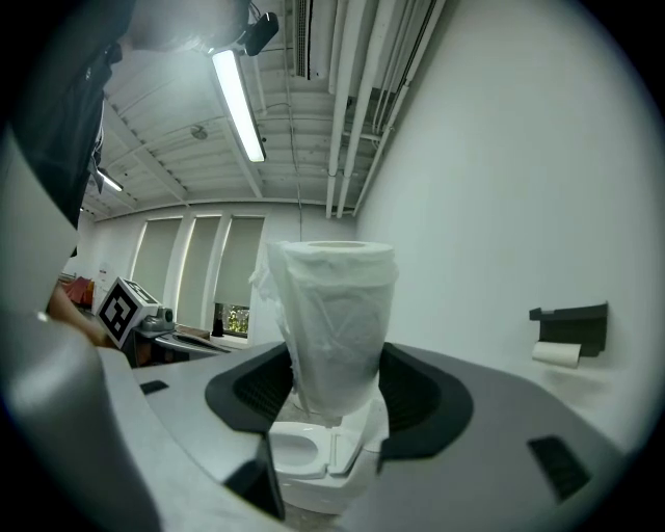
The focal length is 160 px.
The range from the camera to the surface at (402, 204) is 1.02 metres.
The range from the camera to the surface at (211, 188) is 2.25 metres.
The range from the camera to the surface at (291, 240) is 2.46 metres.
The range from the camera to the surface at (232, 336) is 2.17 metres.
